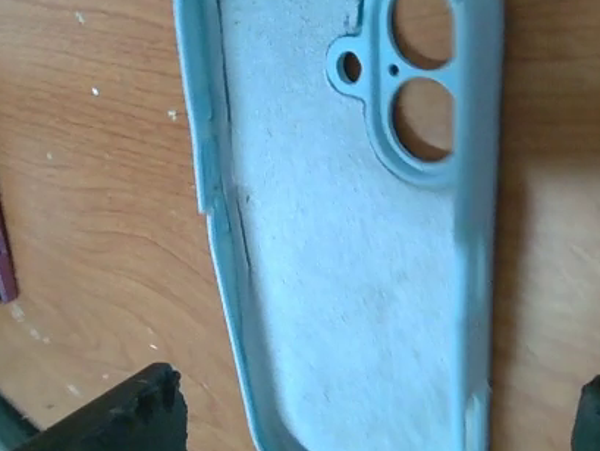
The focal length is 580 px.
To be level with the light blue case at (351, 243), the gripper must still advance 1.6 inches.
